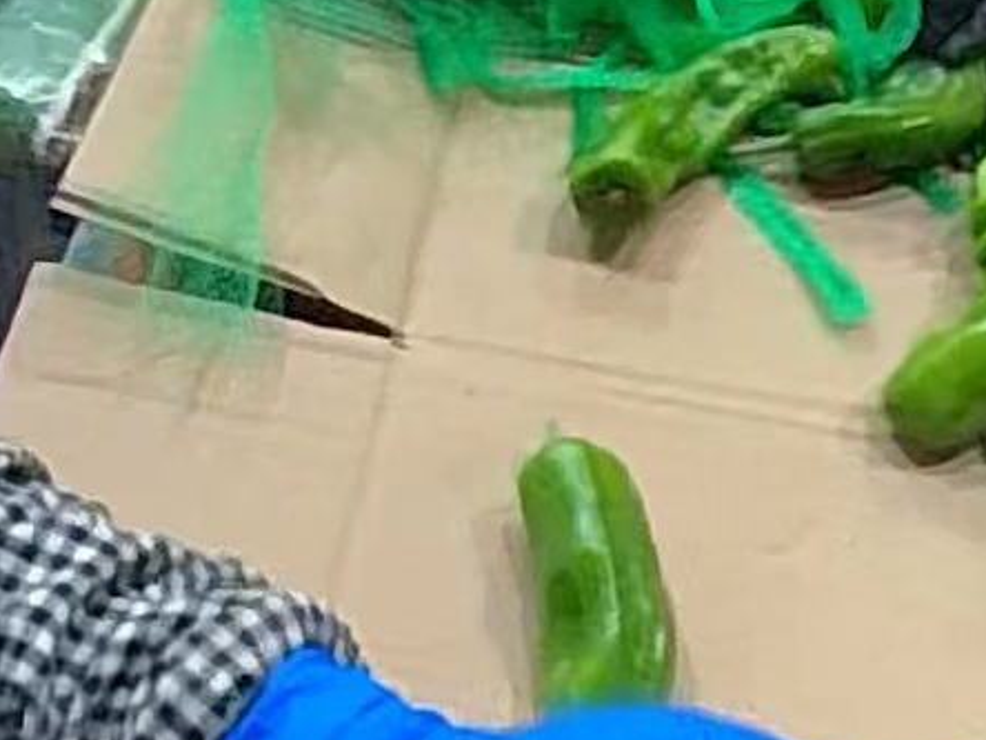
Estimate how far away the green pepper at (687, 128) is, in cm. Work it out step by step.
Endpoints: (576, 212), (829, 31)
True span ≈ 13.4 cm
Span in the image = √((829 - 576)² + (212 - 31)²) = 311 px
Focal length ≈ 1570 px
Distance = focal length × true span / span in the image = 1570 × 13.4 / 311 = 67.6 cm
